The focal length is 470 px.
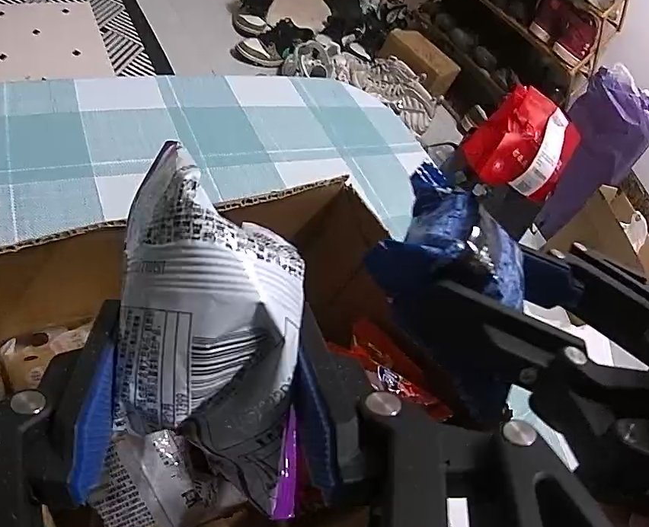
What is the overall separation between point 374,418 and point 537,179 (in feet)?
3.621

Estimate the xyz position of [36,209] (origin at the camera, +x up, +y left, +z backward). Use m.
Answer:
(0.033, 0.195, -0.276)

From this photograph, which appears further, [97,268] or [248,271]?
[97,268]

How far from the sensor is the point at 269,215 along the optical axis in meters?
0.235

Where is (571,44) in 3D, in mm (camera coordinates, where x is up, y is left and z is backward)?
(698, -919, -1359)

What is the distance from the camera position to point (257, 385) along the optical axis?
103mm

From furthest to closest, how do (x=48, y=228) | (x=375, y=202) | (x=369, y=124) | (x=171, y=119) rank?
(x=369, y=124) → (x=375, y=202) → (x=171, y=119) → (x=48, y=228)

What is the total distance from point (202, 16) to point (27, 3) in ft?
2.091

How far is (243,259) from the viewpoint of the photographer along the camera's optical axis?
0.098 m

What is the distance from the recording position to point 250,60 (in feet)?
4.604

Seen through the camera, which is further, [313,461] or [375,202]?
[375,202]

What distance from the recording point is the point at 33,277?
0.168m

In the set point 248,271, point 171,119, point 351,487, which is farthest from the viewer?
point 171,119

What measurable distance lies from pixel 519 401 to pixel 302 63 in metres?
1.191

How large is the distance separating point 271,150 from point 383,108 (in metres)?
0.209

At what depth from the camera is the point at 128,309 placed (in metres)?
0.098

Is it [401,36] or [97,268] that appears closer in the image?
[97,268]

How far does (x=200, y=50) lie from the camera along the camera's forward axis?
1.341 m

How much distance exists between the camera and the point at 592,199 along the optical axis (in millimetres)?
1336

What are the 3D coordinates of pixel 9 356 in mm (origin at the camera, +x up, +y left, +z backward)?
(-52, 151, -192)

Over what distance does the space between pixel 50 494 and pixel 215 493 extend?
0.457ft

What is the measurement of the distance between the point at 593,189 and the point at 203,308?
1.604m

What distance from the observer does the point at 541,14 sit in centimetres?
141.0
